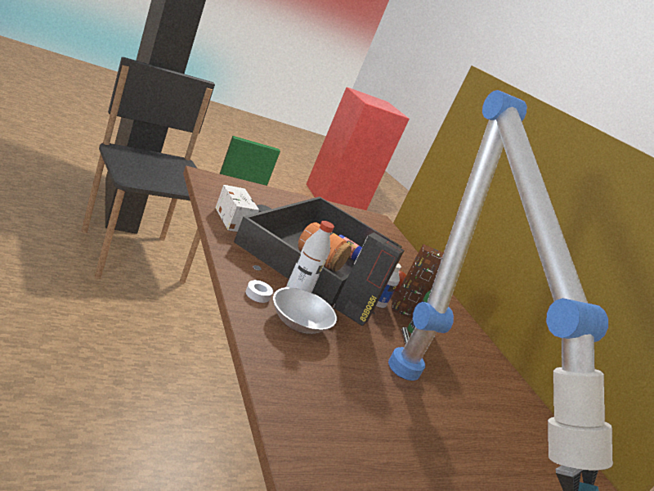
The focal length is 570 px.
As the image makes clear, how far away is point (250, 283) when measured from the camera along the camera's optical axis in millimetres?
1245

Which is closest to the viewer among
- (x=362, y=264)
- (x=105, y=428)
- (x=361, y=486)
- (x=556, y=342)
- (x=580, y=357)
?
(x=580, y=357)

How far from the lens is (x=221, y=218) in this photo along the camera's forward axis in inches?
59.47

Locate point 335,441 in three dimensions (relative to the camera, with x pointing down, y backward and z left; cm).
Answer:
(32.7, -94.8, -1.4)

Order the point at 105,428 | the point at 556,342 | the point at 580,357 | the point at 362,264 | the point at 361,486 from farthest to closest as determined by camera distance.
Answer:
the point at 105,428 → the point at 556,342 → the point at 362,264 → the point at 361,486 → the point at 580,357

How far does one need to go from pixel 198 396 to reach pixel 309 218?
81.7 centimetres

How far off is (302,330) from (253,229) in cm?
34.2

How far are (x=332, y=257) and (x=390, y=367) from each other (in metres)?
0.36

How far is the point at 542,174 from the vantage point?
1.53 m

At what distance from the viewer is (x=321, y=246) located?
1.25 meters

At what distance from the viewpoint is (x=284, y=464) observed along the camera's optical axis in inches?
33.91

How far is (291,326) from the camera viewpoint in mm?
1162

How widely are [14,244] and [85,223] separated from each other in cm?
34.1

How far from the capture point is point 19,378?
1821 millimetres

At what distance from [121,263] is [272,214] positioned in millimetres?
1357

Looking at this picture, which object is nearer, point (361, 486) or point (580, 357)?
point (580, 357)

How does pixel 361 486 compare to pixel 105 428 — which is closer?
pixel 361 486

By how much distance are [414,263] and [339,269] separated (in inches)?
8.46

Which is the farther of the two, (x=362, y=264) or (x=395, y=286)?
(x=395, y=286)

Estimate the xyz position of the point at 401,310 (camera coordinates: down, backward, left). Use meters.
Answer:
(0.164, -1.436, -0.189)

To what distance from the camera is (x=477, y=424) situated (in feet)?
3.78

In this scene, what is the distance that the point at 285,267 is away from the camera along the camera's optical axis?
4.487 ft

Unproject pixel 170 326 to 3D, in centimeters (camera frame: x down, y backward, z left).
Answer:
(33.5, -234.4, 64.5)
